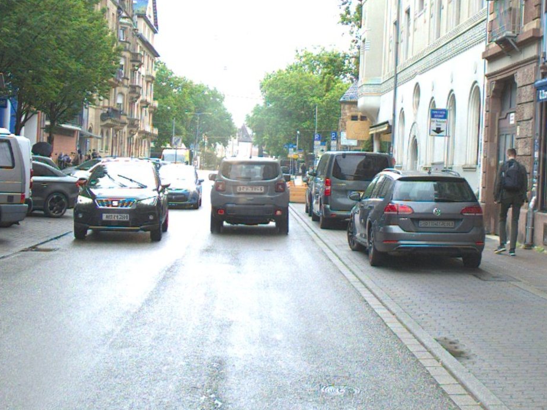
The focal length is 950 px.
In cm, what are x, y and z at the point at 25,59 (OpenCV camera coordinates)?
(-919, -514, 3523)

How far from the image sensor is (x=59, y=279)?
1244cm

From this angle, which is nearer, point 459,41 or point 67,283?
point 67,283

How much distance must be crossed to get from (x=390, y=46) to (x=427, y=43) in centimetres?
899

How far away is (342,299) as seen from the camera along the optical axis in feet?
37.5

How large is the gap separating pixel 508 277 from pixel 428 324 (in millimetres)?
4573

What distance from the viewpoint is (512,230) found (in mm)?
17489

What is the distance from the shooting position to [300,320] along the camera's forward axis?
9477 millimetres

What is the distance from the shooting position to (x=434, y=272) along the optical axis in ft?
46.5

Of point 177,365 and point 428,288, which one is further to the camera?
point 428,288

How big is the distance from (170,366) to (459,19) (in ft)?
75.6

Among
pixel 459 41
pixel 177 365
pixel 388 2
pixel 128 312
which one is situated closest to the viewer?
pixel 177 365

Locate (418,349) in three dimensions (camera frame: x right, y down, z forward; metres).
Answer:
(1.26, 1.19, 8.29)

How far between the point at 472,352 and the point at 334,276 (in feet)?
18.0

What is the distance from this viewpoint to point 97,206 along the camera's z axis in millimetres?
18538

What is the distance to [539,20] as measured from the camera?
19.2 meters

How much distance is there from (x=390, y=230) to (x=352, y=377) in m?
7.29

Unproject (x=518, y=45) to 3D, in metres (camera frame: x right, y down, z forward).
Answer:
(5.29, -3.29, 20.46)

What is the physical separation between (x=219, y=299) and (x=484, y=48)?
15465 millimetres

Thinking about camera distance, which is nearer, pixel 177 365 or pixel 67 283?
pixel 177 365

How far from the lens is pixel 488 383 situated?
6951 millimetres

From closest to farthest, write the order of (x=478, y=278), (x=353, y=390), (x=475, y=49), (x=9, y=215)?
(x=353, y=390) < (x=478, y=278) < (x=9, y=215) < (x=475, y=49)

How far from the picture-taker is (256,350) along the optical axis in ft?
26.6
